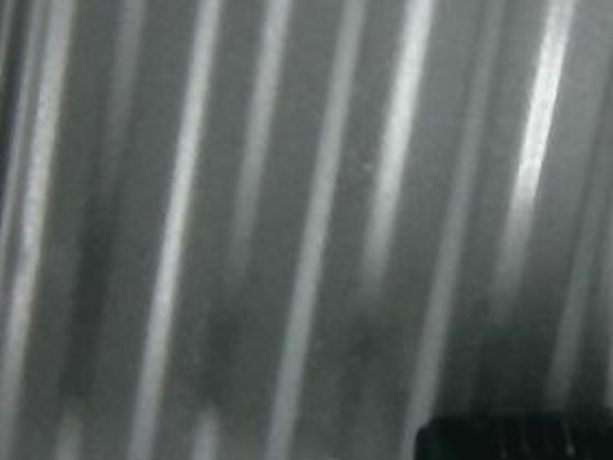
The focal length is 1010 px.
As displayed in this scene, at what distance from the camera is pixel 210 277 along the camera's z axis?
155 millimetres

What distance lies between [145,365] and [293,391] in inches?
0.88

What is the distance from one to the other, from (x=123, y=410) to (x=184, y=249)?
26mm

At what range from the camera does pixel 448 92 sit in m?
0.145

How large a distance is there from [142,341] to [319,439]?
3.0cm

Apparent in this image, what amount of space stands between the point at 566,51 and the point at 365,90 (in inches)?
1.17

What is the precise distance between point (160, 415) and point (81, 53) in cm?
5.5

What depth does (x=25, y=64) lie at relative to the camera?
151mm

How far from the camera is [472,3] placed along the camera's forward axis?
5.60 inches

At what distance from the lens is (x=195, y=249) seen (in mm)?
154

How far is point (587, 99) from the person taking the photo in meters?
0.143

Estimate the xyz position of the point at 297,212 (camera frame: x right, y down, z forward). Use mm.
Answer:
(-1, -3, 152)

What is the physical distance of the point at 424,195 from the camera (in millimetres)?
149

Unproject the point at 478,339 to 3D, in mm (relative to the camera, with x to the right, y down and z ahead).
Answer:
(26, 16, 153)

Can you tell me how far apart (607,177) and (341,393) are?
51 millimetres

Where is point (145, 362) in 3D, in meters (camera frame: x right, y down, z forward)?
(-0.023, 0.019, 0.159)

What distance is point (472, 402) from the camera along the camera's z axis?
0.155 metres

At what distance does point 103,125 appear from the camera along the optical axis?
0.152m
